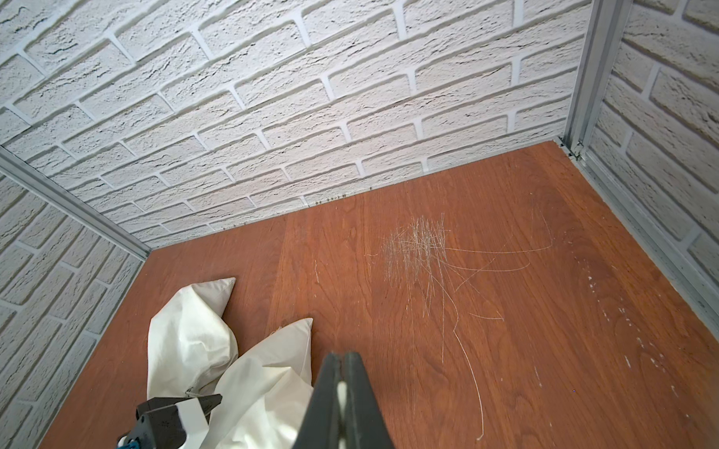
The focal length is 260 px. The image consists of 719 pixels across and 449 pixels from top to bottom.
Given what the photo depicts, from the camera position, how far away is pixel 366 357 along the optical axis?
407 mm

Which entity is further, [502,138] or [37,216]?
[37,216]

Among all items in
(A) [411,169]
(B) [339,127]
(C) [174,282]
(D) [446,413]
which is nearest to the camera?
(D) [446,413]

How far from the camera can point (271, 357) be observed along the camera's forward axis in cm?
39.7

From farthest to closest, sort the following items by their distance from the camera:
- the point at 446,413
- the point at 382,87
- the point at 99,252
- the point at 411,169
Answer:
the point at 99,252 > the point at 411,169 > the point at 382,87 > the point at 446,413

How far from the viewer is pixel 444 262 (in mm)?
456

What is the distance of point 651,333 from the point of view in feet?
1.056

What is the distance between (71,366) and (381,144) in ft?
3.059

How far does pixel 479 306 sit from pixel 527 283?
0.245 ft

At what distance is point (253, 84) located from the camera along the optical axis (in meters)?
0.470

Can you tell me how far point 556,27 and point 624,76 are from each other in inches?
4.75

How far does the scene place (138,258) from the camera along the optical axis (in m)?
0.814

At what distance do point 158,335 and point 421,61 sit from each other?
26.78 inches

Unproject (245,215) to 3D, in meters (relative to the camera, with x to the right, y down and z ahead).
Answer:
(-0.315, -0.022, 0.703)

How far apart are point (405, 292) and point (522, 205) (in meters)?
0.249

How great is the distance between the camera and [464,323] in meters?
0.390

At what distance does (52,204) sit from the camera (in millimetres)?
629

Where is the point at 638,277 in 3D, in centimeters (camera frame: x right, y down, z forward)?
(35.5, 6.3, 35.8)

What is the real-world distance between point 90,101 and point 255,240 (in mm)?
420

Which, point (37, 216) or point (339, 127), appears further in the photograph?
point (37, 216)

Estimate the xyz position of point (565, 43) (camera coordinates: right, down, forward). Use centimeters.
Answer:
(33.1, -27.3, 43.8)

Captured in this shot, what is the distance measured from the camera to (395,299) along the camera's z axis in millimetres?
446
